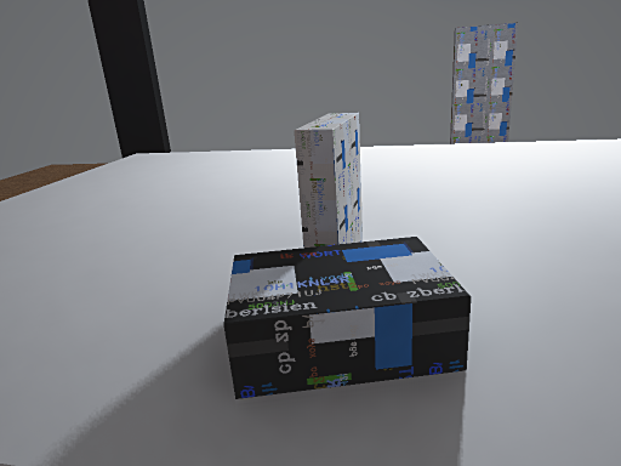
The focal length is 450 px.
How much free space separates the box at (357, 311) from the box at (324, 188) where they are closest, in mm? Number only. 33
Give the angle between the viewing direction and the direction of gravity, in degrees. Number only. 69
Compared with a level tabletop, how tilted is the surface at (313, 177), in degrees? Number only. 90
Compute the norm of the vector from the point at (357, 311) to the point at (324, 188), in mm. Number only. 155
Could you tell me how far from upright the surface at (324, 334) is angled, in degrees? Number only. 0
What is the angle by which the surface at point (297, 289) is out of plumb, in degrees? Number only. 90
